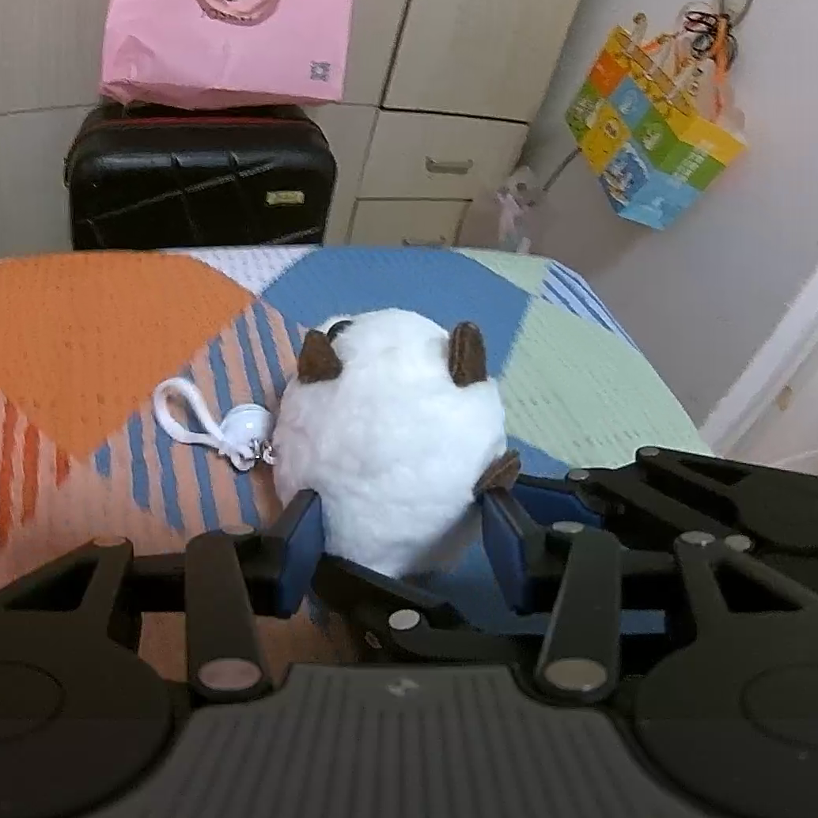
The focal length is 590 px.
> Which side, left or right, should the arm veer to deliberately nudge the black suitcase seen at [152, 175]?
Left
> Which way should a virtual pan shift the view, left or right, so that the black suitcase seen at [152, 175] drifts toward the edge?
Right
